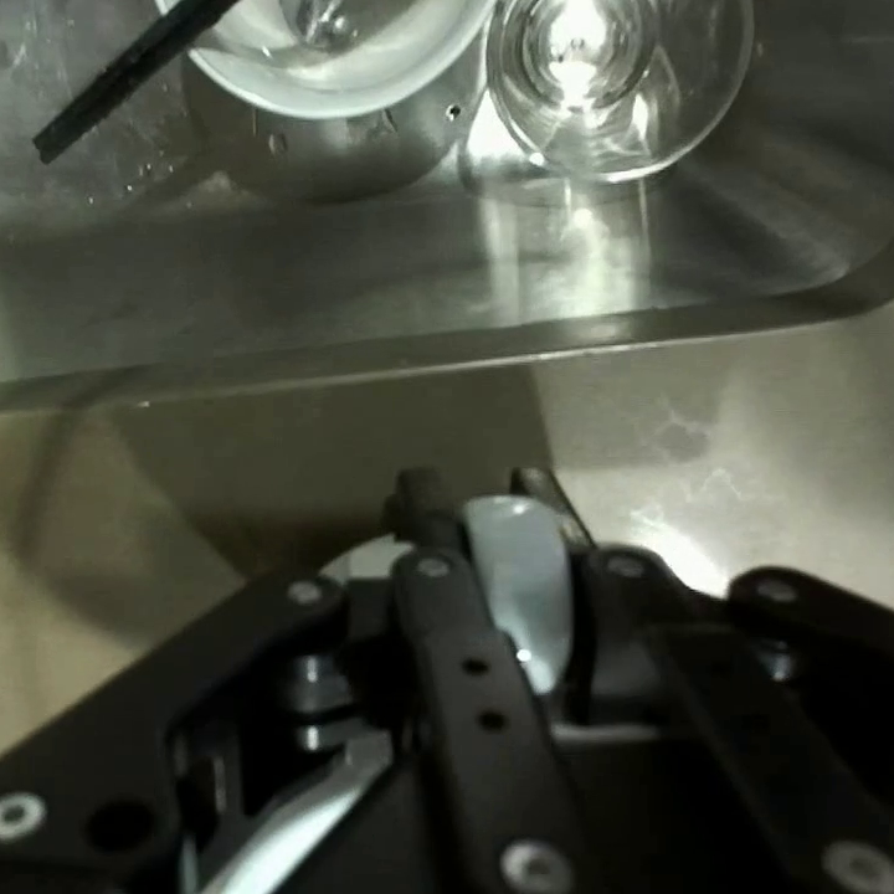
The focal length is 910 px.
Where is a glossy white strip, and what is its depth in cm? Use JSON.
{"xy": [528, 597], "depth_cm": 13.4}
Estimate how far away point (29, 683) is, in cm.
25.3
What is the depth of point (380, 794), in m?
0.089
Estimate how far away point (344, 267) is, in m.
0.316
